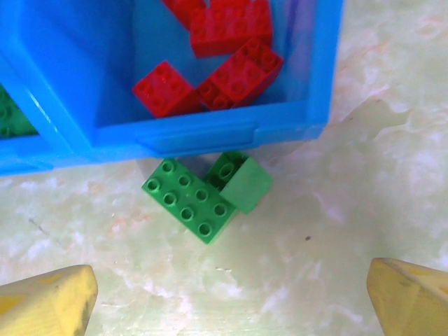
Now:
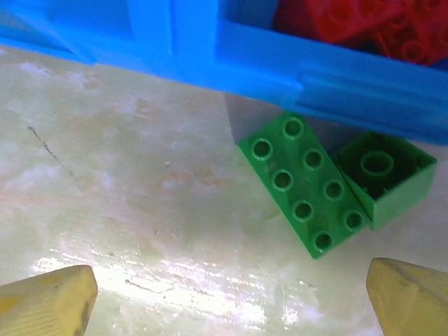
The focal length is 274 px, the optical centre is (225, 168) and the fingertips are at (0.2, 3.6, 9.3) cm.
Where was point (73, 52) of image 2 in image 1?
[38, 167]
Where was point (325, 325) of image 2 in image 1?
[246, 296]
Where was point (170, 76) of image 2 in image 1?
[93, 162]
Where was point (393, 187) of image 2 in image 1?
[229, 180]
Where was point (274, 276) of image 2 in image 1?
[199, 270]
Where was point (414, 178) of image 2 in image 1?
[239, 171]
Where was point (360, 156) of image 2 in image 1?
[219, 169]
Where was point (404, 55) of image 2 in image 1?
[215, 106]
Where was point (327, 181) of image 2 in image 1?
[196, 191]
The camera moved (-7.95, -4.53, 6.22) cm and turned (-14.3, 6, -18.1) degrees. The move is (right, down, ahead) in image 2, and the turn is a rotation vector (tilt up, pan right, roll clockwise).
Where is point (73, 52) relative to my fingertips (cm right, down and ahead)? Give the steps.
Same point in image 1: (38, 167)
Lens distortion: small
Without the rotation = (38, 167) rotated by (14.3, -6, 18.1) degrees = (2, 22)
Disparity in x = 2 - 73 = -71 px
Pixels from centre = 2 - 225 = -223 px
Depth = (focal length * move right - pixels from centre * move ahead) / disparity = (274 * (-7.95) - (-223) * 6.22) / (-71) = (-2178.3 - (-1387.06)) / (-71) = -791.24 / (-71) = 11.1 cm
Right of the camera: about -6.3 cm
Down from the camera: about -4.8 cm
From the fingertips = (right, down, depth) - fingertips = (-6.3, -4.8, 11.1) - (0.2, 3.6, 9.3) = (-6.5, -8.4, 1.8) cm
Would closing now pinch that exact spot? no
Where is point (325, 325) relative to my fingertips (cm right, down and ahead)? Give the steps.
Same point in image 1: (246, 296)
Lens distortion: small
Without the rotation = (246, 296) rotated by (14.3, -6, 18.1) degrees = (190, 217)
Disparity in x = 190 - 325 = -135 px
Pixels from centre = 190 - 225 = -35 px
Depth = (focal length * move right - pixels from centre * move ahead) / disparity = (274 * (-7.95) - (-35) * 6.22) / (-135) = (-2178.3 - (-217.7)) / (-135) = -1960.6 / (-135) = 14.5 cm
Right of the camera = (x - centre x) * depth / focal length = (325 - 225) * 14.5 / 274 = 5.3 cm
Down from the camera = (y - centre y) * depth / focal length = (325 - 168) * 14.5 / 274 = 8.3 cm
From the fingertips = (right, down, depth) - fingertips = (5.3, 8.3, 14.5) - (0.2, 3.6, 9.3) = (5.1, 4.7, 5.2) cm
Would closing now pinch that exact spot? no
